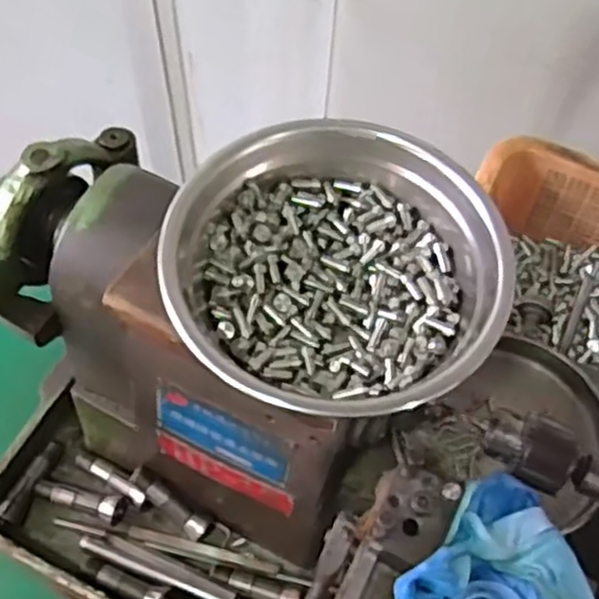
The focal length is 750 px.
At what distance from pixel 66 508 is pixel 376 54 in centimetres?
56.0

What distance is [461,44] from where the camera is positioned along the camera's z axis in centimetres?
77.2

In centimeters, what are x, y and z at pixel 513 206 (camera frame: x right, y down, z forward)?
(20.7, -9.0, 72.1)

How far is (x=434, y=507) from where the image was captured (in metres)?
0.402

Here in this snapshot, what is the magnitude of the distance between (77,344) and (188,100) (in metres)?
0.570

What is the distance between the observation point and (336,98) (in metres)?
0.888

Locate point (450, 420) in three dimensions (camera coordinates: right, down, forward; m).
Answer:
(0.104, 0.083, 0.511)

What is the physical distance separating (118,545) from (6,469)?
0.381 ft

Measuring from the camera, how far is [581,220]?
71.0 cm

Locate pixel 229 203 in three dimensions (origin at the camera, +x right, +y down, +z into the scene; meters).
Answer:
(-0.039, -0.053, 0.416)

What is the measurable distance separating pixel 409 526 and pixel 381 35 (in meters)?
0.572

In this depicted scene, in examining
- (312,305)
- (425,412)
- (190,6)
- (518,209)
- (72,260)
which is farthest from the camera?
(190,6)

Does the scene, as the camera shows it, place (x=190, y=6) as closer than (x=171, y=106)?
Yes

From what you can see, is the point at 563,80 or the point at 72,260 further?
the point at 563,80

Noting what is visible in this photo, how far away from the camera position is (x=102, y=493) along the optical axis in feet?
2.133

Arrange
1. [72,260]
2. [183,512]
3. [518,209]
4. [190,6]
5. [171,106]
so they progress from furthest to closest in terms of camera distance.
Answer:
[171,106] → [190,6] → [518,209] → [183,512] → [72,260]

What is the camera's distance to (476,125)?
2.779ft

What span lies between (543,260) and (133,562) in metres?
0.467

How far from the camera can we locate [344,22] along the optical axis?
2.642ft

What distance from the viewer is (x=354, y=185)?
1.412 ft

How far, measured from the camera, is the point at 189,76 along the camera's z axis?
0.985m

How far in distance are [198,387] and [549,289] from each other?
1.273 ft

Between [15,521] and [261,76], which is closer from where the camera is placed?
[15,521]
